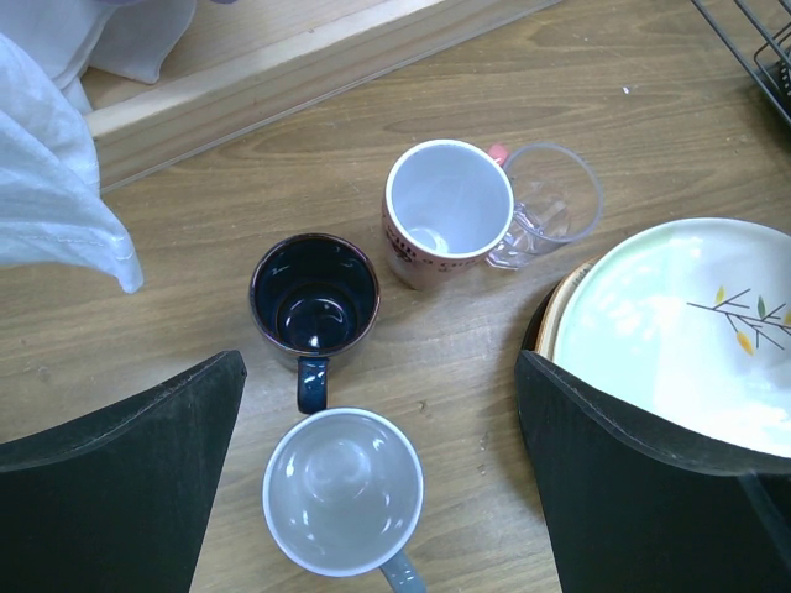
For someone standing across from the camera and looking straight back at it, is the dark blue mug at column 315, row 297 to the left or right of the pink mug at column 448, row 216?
right

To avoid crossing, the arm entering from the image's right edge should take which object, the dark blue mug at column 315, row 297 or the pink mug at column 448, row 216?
the pink mug

